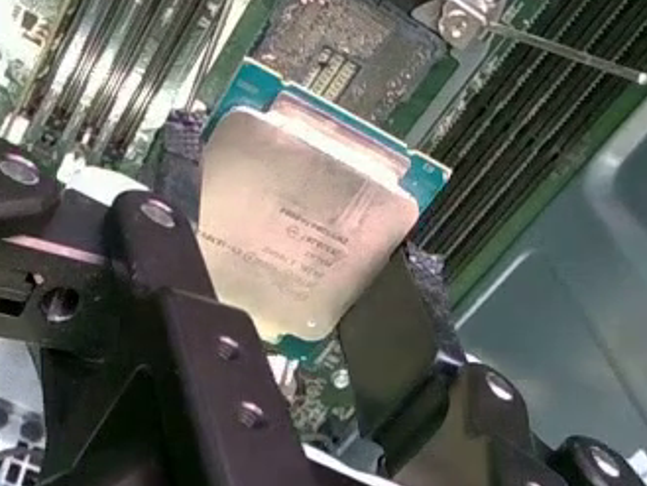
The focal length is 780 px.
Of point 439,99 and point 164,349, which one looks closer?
point 164,349

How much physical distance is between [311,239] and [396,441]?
1.64 inches

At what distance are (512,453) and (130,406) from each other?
0.049 meters

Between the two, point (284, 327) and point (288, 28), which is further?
point (288, 28)

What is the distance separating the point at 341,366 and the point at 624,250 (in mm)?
116

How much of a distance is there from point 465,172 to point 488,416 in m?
0.165

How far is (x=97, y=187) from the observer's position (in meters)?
0.118

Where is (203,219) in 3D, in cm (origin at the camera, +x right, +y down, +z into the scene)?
(-2.2, -0.4, 14.4)

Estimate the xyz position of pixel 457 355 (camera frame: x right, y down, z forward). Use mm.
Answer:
(22, 18, 130)

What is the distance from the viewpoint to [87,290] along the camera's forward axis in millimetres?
101

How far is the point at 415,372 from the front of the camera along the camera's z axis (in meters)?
0.132

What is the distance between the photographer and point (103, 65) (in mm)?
238

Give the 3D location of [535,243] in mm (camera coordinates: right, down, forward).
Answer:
(72, 0, 279)

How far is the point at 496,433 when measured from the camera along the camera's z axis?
0.110 m

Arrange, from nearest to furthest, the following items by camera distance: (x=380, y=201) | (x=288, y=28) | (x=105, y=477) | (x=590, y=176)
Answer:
1. (x=105, y=477)
2. (x=380, y=201)
3. (x=288, y=28)
4. (x=590, y=176)

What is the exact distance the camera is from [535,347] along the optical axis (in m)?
0.255

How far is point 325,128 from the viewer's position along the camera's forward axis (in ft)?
0.470

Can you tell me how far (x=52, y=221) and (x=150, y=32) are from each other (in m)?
0.146

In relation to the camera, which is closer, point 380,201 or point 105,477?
point 105,477

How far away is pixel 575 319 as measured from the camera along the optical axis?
246mm

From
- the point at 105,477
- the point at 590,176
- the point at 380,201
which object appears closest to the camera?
the point at 105,477

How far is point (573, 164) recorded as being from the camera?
272mm

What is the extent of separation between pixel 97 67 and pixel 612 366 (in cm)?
17.4
